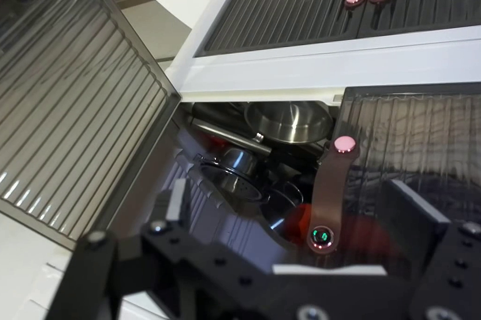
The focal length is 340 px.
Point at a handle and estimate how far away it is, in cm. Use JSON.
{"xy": [343, 153], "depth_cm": 25.8}
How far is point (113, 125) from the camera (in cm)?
34.3
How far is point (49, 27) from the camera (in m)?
0.28
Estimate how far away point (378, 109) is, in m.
0.28
